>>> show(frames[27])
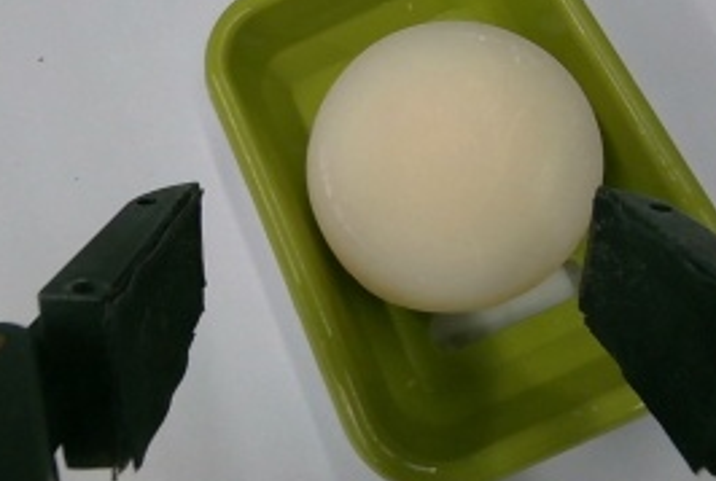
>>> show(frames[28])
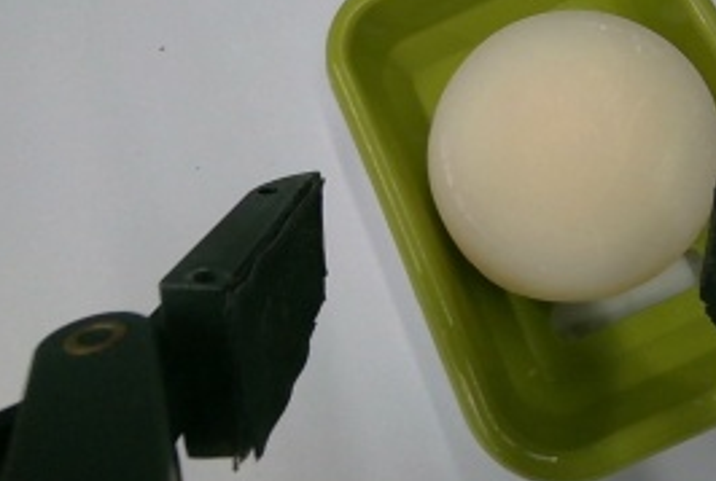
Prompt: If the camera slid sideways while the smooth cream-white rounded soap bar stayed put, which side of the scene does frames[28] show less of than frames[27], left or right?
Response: right

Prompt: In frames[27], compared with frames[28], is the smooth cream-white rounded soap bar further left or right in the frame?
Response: left

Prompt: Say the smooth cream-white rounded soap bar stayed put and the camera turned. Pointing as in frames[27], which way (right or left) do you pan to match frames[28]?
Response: left

